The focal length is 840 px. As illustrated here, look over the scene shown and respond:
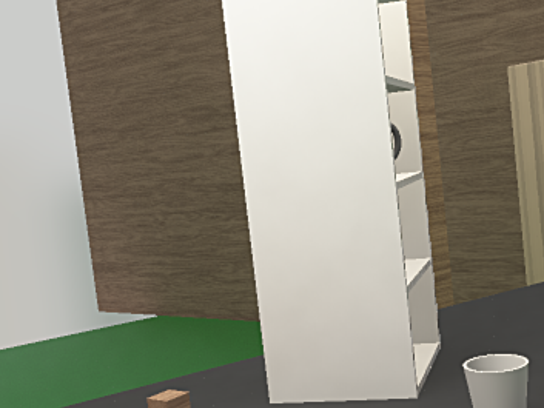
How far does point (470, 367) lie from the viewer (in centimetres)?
89.0

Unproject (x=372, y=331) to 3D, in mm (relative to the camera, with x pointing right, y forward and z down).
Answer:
(126, 1039, 161)

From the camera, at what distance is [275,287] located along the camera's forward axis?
107.5 cm

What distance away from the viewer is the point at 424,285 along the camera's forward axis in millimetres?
1248

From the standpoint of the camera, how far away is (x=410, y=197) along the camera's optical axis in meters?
1.242

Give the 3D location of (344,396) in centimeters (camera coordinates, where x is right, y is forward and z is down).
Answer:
(9.3, 105.9, 24.6)

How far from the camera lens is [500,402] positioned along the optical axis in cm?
84.2

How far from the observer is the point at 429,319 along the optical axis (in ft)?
4.102

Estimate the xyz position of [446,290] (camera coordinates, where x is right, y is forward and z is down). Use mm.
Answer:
(528, 2488, 263)

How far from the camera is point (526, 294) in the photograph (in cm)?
156.2

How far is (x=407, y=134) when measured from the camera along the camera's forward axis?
4.050ft

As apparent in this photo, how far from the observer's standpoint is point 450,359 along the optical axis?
1.183 m
